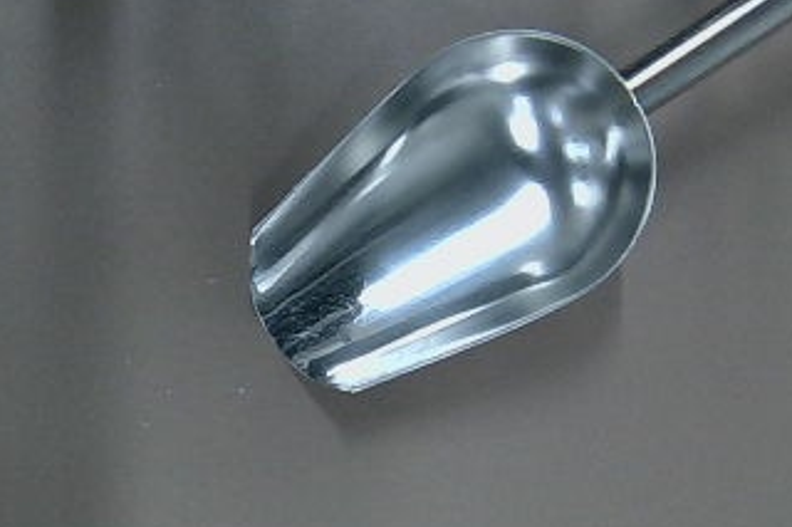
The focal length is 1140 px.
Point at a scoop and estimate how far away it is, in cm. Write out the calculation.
Location: (486, 199)
Endpoints: (493, 35), (642, 221)
Size in the image = sqrt((642 - 493)**2 + (221 - 35)**2) = 238 px
True size ~ 8.5 cm
Depth = focal length * true size / size in the image = 1140 * 8.5 / 238 = 40.7 cm
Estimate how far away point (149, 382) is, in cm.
43.1
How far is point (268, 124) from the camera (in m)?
0.435
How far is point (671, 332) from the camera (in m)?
0.430
